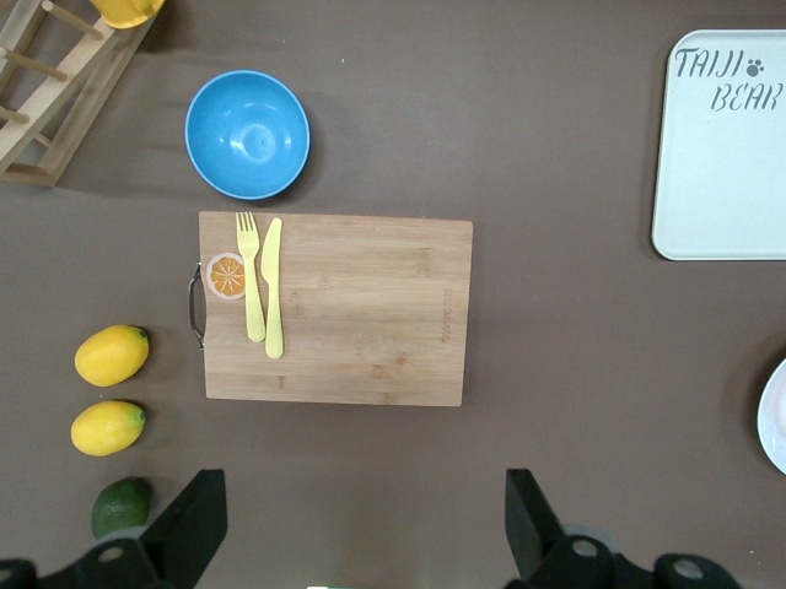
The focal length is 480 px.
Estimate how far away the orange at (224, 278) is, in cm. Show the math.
Actual span ~ 5.6 cm
Edge pixels: (224, 253), (224, 298)
Span in pixels = 298 - 253 = 45 px
Distance = focal length * actual span / span in pixels = 480 * 5.6 / 45 = 59.7 cm
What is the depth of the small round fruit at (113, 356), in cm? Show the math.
Actual span ~ 6.3 cm
Edge pixels: (101, 331), (125, 379)
Span in pixels = sqrt((125 - 101)**2 + (379 - 331)**2) = 54 px
Distance = focal length * actual span / span in pixels = 480 * 6.3 / 54 = 56.0 cm
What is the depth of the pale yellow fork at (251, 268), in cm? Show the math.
Actual span ~ 15.7 cm
Edge pixels: (245, 213), (259, 341)
Span in pixels = sqrt((259 - 245)**2 + (341 - 213)**2) = 129 px
Distance = focal length * actual span / span in pixels = 480 * 15.7 / 129 = 58.4 cm
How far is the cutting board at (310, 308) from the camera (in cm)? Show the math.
Actual span ~ 32.6 cm
Edge pixels: (205, 304), (467, 314)
Span in pixels = sqrt((467 - 205)**2 + (314 - 304)**2) = 262 px
Distance = focal length * actual span / span in pixels = 480 * 32.6 / 262 = 59.7 cm
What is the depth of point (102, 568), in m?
0.10
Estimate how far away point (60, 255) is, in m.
0.59
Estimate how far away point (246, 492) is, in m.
0.65
